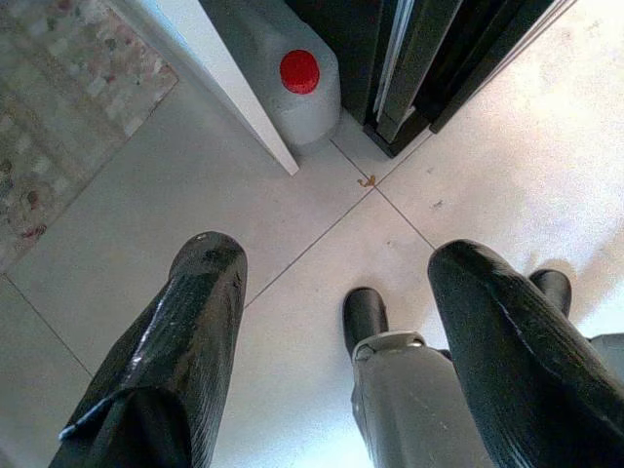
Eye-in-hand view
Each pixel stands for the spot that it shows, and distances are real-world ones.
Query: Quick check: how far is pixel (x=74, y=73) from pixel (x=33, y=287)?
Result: 0.400 m
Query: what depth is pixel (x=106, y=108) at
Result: 0.706 m
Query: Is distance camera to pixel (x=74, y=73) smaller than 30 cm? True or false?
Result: false
